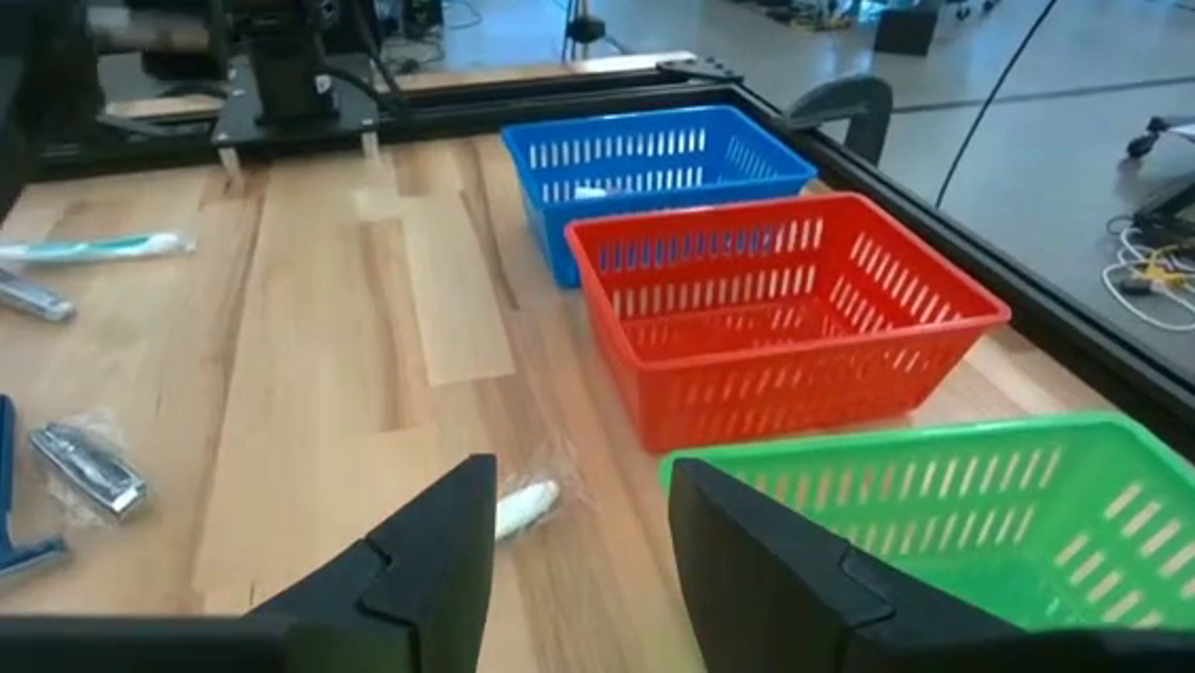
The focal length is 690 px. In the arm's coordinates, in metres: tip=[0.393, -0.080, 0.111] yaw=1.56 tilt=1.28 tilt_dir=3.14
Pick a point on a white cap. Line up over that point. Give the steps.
White cap: pixel (525, 506)
Going straight down, the gripper lands: below the picture
Offset right in the picture ~ -0.016 m
Offset up in the picture ~ 0.095 m
Picture right, in the arm's axes = (cos(yaw), sin(yaw)) = (cos(1.56), sin(1.56)) = (0.011, 1.000)
Picture up, in the arm's axes = (-sin(yaw), cos(yaw)) = (-1.000, 0.011)
Move = offset right * picture right + offset up * picture up = -0.016 * (0.011, 1.000) + 0.095 * (-1.000, 0.011) = (-0.095, -0.015) m
Target = tip + move = (0.393, -0.080) + (-0.095, -0.015) = (0.298, -0.095) m
Length of the move = sqrt((-0.095)**2 + (-0.015)**2) = 0.096 m
Lined up already (within 0.02 m)? 0.096 >= 0.02, so no
